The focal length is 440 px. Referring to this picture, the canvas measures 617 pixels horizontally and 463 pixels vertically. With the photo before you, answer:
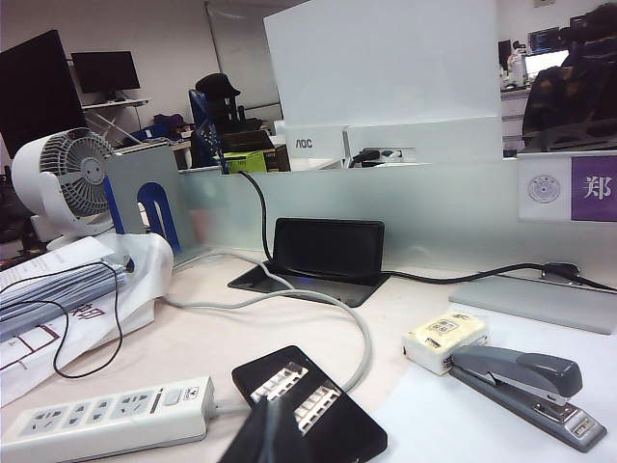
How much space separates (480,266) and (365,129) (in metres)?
0.360

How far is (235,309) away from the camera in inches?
26.45

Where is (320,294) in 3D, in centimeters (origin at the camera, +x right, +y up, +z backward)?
(0.9, -9.1, -61.6)

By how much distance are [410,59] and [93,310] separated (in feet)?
2.152

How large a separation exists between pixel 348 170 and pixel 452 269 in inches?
8.88

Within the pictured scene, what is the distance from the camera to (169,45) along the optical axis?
4.137 meters

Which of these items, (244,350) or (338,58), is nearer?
(244,350)

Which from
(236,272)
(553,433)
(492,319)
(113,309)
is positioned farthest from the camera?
(236,272)

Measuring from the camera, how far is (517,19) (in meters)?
3.810

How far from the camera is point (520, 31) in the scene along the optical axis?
381.0 cm

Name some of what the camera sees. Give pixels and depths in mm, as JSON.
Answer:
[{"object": "black phone-like slab", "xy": [308, 399], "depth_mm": 417}]

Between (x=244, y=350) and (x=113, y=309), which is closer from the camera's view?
(x=244, y=350)

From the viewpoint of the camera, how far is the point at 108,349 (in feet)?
2.026

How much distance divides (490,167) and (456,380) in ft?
0.957

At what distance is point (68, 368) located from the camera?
0.587m

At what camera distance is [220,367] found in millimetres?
527

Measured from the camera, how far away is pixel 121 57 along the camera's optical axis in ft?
11.993

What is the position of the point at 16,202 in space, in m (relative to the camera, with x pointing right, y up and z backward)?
(-0.915, 0.086, -1.354)
